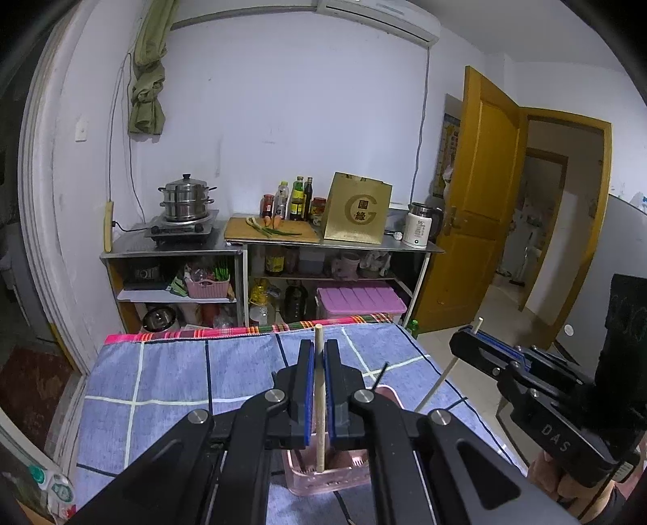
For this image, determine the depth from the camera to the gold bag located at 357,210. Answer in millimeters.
That's 1118 mm.

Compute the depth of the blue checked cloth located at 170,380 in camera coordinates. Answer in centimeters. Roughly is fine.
The depth is 39 cm.

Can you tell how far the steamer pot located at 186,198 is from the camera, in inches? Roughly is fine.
It's roughly 39 in from the lens.

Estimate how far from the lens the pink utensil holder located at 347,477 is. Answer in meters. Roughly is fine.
The pink utensil holder located at 347,477 sits about 0.25 m away.

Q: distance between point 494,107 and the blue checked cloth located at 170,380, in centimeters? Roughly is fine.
Just about 205 cm.

